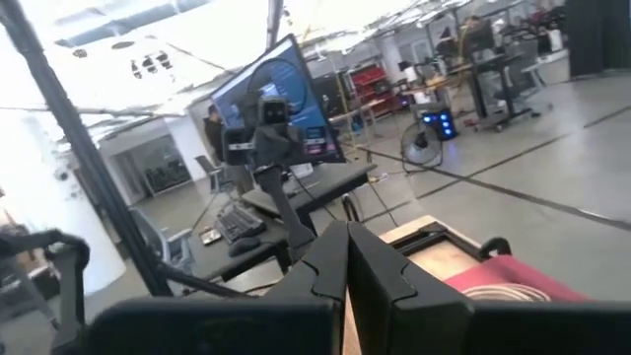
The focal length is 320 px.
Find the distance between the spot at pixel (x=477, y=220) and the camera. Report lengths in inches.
105.5 inches.
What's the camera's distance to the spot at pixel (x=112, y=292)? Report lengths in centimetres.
386.3 centimetres.
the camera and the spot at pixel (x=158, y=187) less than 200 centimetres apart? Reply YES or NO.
NO.
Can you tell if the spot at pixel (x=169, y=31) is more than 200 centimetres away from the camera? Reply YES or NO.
YES.
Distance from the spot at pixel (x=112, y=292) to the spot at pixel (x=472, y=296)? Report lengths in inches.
174.4 inches.
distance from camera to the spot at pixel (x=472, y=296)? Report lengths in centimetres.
57.4 centimetres.
